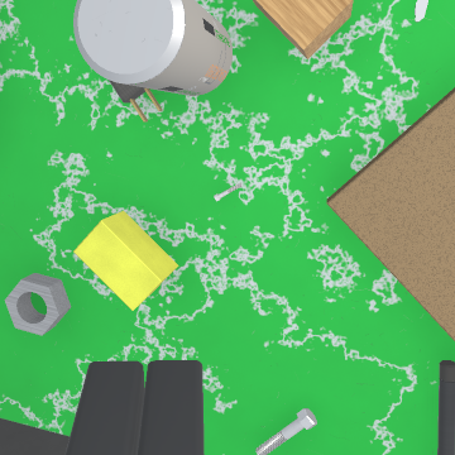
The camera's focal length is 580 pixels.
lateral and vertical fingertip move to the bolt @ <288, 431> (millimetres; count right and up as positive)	75, -228
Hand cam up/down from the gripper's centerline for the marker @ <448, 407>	down
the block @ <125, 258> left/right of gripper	left
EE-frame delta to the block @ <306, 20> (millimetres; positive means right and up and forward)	70, 43, 247
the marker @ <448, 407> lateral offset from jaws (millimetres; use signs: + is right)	174
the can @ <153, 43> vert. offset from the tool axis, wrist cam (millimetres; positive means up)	39
